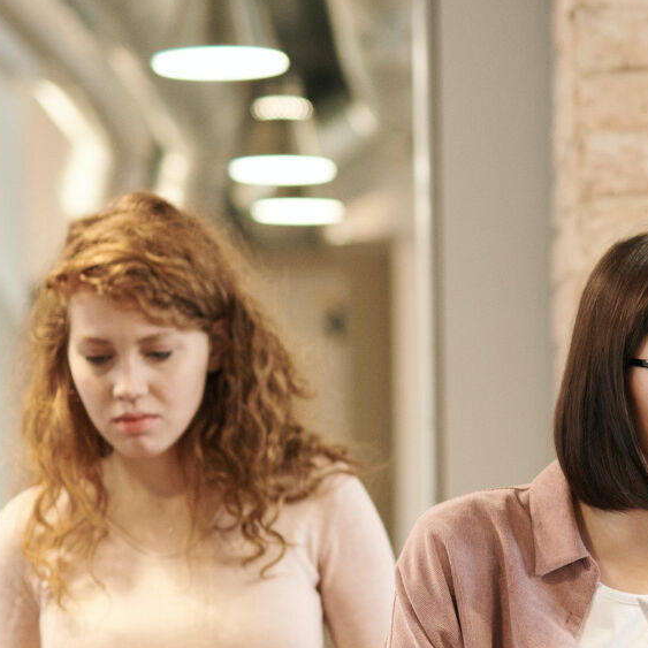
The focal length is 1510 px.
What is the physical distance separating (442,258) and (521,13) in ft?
1.66

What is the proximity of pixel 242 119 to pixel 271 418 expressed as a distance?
23.1ft

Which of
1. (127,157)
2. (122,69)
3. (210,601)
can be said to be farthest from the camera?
(127,157)

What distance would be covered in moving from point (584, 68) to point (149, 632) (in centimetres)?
123

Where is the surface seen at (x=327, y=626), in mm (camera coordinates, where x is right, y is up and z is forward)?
(5, -473, 2356)

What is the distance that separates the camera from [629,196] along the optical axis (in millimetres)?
2617

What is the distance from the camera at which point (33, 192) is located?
8.64m

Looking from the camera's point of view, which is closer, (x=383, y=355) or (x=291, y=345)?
(x=291, y=345)

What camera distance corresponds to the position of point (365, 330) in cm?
1200

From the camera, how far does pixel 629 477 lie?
67.9 inches

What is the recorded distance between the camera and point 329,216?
9.78 metres

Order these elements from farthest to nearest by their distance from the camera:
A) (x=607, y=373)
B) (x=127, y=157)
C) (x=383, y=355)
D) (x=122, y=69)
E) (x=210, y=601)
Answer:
1. (x=383, y=355)
2. (x=127, y=157)
3. (x=122, y=69)
4. (x=210, y=601)
5. (x=607, y=373)

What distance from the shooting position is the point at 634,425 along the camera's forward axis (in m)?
1.71

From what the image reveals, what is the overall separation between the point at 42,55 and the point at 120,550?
4483 millimetres

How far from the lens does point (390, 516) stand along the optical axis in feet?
32.3

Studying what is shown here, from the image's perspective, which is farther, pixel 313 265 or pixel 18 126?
pixel 313 265

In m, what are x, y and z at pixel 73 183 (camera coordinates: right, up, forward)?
(-1.40, 0.78, 8.38)

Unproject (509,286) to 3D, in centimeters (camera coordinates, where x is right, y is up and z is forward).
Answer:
(36, 7, 295)

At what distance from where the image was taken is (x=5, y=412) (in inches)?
105

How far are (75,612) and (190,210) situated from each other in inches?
27.3

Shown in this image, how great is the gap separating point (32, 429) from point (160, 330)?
331mm

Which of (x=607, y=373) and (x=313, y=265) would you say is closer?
(x=607, y=373)

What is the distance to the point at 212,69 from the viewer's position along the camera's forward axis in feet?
14.3
